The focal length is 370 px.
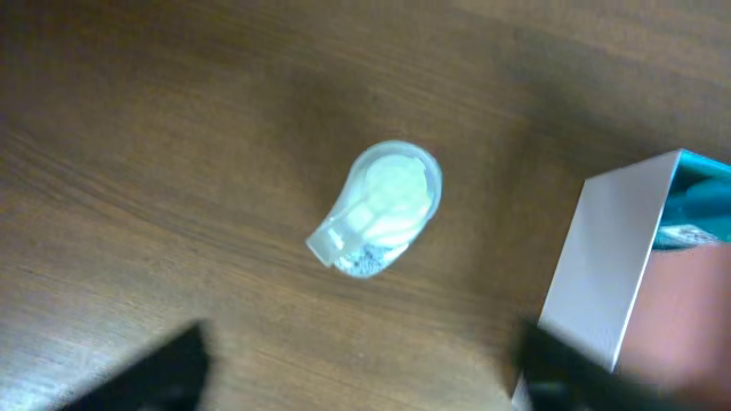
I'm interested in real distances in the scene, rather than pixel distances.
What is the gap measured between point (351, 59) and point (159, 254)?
229 mm

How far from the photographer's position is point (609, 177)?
0.276 m

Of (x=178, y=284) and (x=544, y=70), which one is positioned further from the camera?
(x=544, y=70)

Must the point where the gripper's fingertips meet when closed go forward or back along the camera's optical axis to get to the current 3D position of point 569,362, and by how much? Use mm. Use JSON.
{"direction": "back", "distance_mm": 26}

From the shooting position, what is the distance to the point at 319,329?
29.2 cm

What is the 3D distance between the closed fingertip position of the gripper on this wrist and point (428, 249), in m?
0.212

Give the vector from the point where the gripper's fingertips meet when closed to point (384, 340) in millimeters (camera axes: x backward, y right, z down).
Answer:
(-196, 15, 72)

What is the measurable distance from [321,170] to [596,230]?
21.5cm

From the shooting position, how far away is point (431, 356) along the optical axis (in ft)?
0.950

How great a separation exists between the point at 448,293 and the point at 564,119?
181 millimetres

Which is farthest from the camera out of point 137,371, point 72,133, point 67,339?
point 72,133

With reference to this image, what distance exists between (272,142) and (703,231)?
0.294 meters

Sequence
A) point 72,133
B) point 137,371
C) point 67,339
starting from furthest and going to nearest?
point 72,133 → point 67,339 → point 137,371

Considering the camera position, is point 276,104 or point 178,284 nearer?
point 178,284

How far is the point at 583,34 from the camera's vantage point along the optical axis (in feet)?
1.081

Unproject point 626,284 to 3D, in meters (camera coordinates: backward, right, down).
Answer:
(-0.218, 0.154, 0.047)

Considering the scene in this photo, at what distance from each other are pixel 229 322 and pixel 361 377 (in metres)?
0.113

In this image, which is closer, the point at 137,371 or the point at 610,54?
the point at 137,371

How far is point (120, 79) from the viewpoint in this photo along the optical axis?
0.319 metres

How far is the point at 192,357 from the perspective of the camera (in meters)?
0.079

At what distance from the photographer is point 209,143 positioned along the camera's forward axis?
1.023ft

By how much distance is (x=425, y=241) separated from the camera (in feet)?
0.988

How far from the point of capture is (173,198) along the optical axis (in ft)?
1.001

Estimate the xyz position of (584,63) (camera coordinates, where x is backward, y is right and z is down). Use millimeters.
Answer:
(-326, 193, -127)

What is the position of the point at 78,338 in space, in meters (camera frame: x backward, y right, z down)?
(-0.290, -0.228, 0.104)

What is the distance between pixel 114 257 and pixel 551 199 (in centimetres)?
36.1

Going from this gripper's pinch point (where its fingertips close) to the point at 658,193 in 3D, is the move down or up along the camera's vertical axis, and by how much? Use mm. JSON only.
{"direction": "up", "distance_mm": 42}
